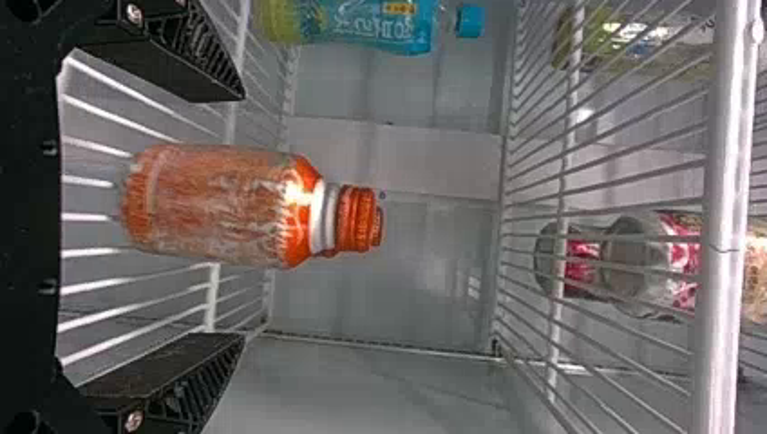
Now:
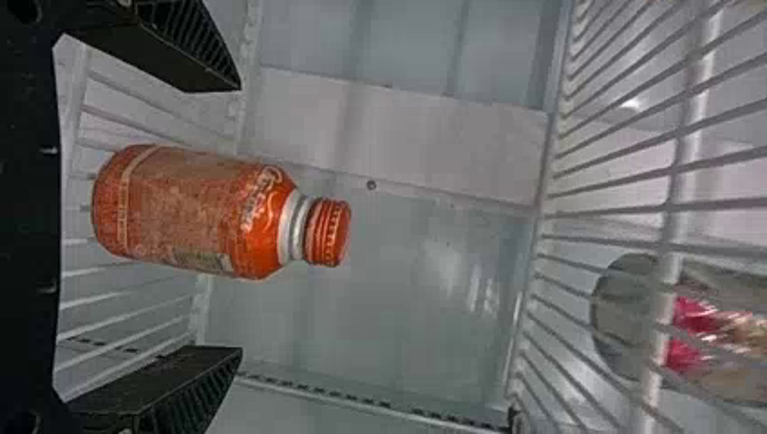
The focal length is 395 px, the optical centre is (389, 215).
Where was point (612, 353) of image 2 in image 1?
[543, 280]
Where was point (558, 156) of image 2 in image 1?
[510, 166]
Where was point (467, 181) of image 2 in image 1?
[451, 187]
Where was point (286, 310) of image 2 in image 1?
[329, 290]
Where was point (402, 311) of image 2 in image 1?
[413, 284]
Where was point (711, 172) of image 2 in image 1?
[615, 168]
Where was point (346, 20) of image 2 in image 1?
[355, 79]
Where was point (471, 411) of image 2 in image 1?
[467, 347]
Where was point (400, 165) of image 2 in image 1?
[403, 180]
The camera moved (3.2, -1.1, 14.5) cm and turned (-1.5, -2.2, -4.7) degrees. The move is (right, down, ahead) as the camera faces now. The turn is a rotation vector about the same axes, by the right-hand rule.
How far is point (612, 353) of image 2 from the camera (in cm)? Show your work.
In image 1: (543, 280)
Lens distortion: small
Corrected for the turn = (543, 280) rotated by (1.5, 2.2, 4.7) degrees = (554, 284)
Disparity in y = 284 - 353 = -69 px
Pixels from centre = 284 - 215 = 69 px
Depth = (focal length * move down - pixels from centre * move ahead) / disparity = (395 * (-1.1) - 69 * 14.5) / (-69) = (-434.5 - 1000.5) / (-69) = -1435 / (-69) = 20.8 cm
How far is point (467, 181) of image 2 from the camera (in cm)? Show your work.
In image 1: (451, 187)
Lens distortion: small
Corrected for the turn = (451, 187) rotated by (1.5, 2.2, 4.7) degrees = (469, 182)
Disparity in x = 469 - 467 = 2 px, too small to triangulate
Depth by eye: about 35.0 cm
